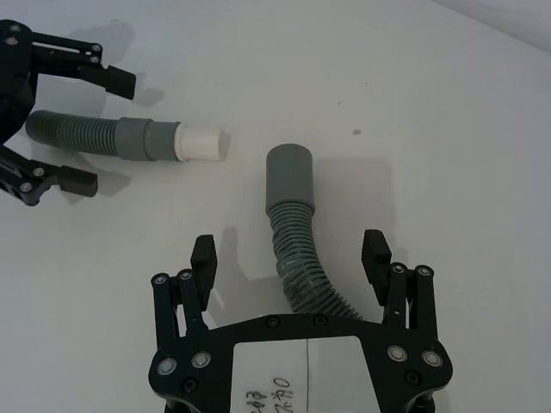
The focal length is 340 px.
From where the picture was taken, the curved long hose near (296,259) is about 13.9 cm away.
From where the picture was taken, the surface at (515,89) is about 19.7 cm away.
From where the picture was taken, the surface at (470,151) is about 18.3 cm away.
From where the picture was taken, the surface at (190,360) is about 10.2 cm away.
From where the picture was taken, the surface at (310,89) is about 21.5 cm away.
